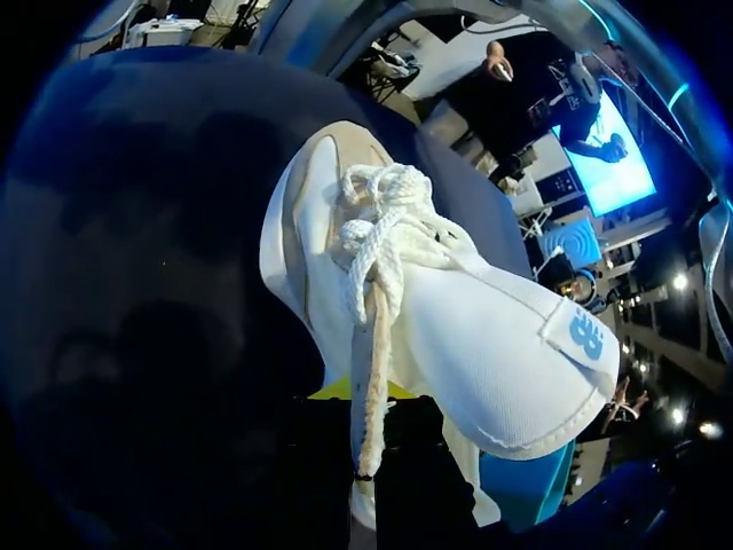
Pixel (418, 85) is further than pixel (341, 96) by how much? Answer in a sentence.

The gap is 1.964 m.

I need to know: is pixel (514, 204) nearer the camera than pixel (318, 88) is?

no

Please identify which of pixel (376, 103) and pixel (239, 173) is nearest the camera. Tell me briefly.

Closer: pixel (239, 173)

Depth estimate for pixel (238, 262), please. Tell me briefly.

Roughly 0.167 m.

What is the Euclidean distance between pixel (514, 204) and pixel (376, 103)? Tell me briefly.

Roughly 4.234 m in a straight line.

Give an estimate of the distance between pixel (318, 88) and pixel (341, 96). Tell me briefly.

About 0.042 m, straight-line.

